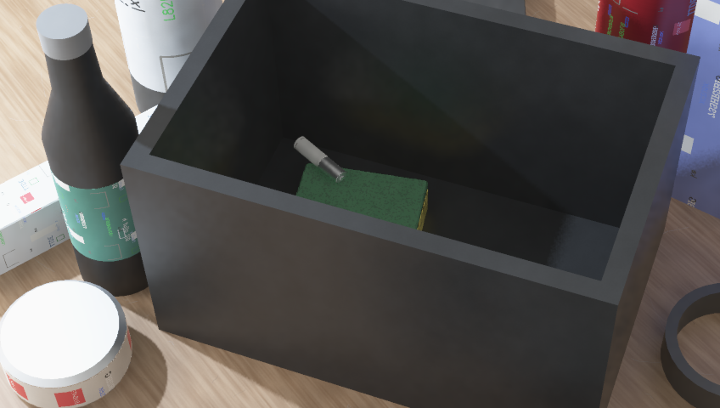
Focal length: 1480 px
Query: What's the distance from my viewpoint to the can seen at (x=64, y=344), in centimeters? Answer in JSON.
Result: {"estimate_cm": 95.2}
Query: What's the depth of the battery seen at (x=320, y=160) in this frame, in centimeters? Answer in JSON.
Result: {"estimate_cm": 103.5}
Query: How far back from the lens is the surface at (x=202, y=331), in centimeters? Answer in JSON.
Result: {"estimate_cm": 98.0}
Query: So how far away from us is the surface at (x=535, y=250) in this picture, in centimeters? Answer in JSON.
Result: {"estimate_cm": 103.0}
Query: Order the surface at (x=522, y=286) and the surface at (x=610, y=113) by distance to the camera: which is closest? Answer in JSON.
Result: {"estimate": "surface at (x=522, y=286)"}
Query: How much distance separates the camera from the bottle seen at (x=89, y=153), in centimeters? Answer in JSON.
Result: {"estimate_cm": 90.8}
